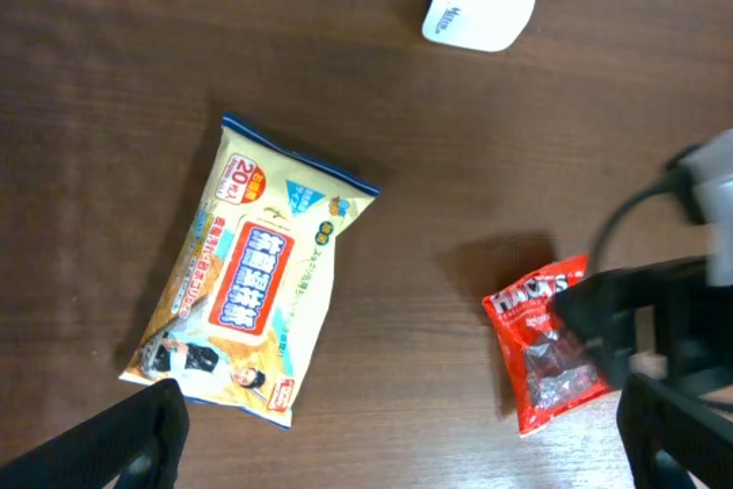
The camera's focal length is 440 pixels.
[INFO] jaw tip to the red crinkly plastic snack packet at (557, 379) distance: 34.3 cm
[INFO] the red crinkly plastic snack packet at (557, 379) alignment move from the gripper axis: right by 13.8 cm, down by 21.1 cm
